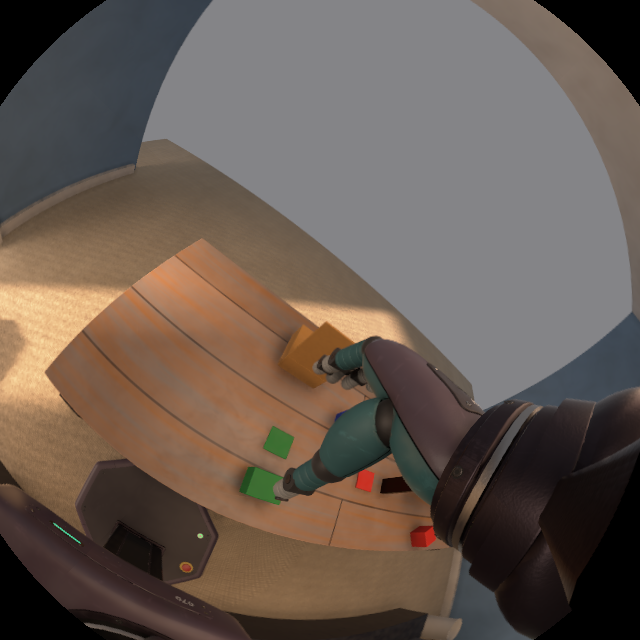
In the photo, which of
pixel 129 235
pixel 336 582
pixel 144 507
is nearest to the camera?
pixel 144 507

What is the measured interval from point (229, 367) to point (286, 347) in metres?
0.144

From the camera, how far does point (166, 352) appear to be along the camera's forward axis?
0.350 meters

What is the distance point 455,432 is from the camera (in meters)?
0.062

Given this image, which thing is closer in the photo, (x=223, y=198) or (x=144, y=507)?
(x=144, y=507)

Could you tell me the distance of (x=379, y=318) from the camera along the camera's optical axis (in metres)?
2.483

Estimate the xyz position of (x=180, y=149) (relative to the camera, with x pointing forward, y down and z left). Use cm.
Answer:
(207.5, -224.5, 183.7)

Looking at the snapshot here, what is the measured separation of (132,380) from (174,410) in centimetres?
8.9

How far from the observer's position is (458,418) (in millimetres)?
66

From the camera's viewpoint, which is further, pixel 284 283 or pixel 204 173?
pixel 204 173

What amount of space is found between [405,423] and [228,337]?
17.00 inches

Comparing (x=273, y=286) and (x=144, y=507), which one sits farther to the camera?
(x=273, y=286)

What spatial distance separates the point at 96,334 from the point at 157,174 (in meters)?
2.367

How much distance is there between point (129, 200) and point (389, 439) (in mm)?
2248

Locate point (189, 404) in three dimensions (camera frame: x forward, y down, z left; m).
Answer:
(0.330, 0.142, 0.220)

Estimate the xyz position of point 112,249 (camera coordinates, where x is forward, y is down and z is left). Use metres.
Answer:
(1.035, -0.461, 1.356)

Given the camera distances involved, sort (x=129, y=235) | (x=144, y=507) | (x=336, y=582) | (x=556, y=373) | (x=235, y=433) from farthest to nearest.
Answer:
(x=556, y=373) → (x=129, y=235) → (x=336, y=582) → (x=144, y=507) → (x=235, y=433)

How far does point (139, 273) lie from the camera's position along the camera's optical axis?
1110 mm

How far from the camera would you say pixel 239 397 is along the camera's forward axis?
394 mm

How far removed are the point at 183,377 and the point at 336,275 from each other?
2198 millimetres

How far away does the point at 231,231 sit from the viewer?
5.972 feet

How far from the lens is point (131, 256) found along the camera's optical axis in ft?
3.660

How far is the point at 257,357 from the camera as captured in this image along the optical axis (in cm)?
46.5
